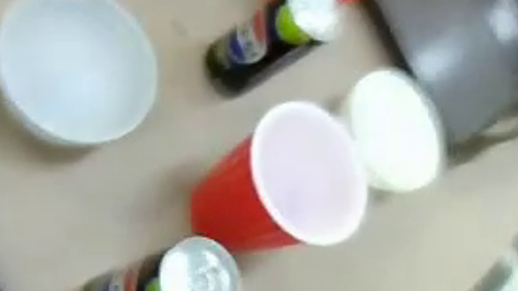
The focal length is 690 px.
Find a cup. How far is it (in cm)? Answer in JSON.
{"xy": [287, 186], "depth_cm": 44.8}
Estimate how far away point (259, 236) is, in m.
0.458
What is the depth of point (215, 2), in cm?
59.1
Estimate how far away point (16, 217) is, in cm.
42.2
